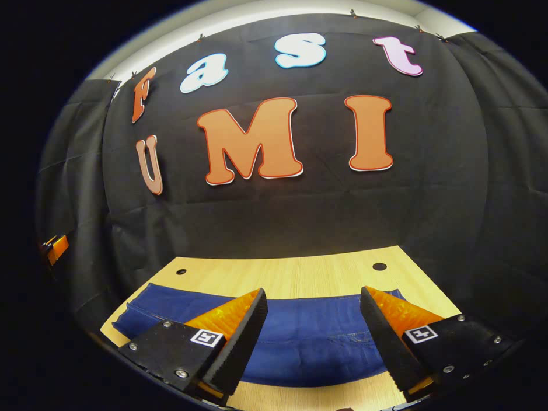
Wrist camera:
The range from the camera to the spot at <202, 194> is 779 mm.
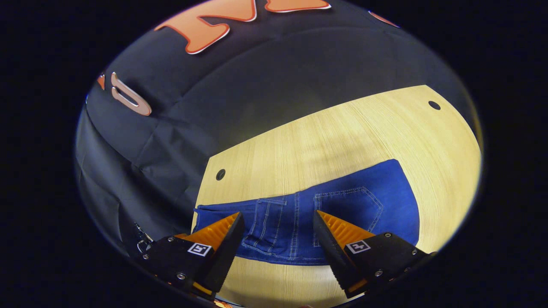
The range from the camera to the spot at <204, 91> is 317 mm.
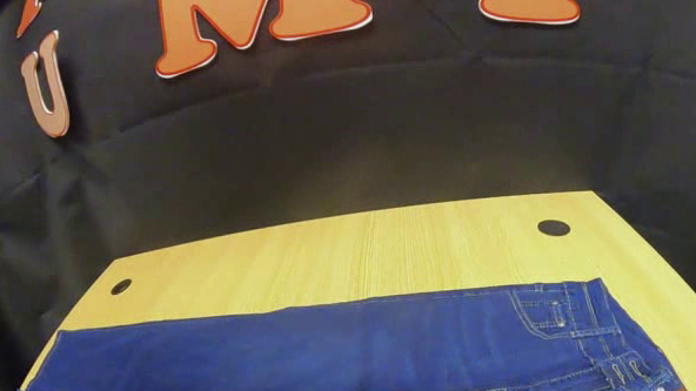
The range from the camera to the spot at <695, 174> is 516 mm.
